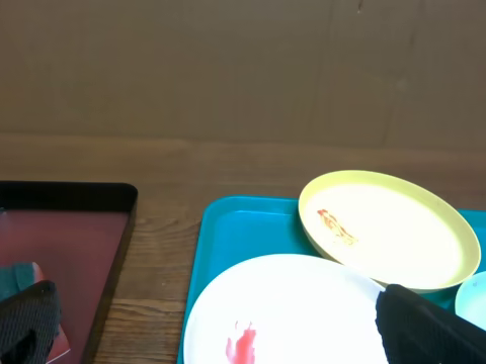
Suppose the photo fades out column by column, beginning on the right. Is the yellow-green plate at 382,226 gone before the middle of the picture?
yes

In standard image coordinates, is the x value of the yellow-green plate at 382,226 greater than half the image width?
yes

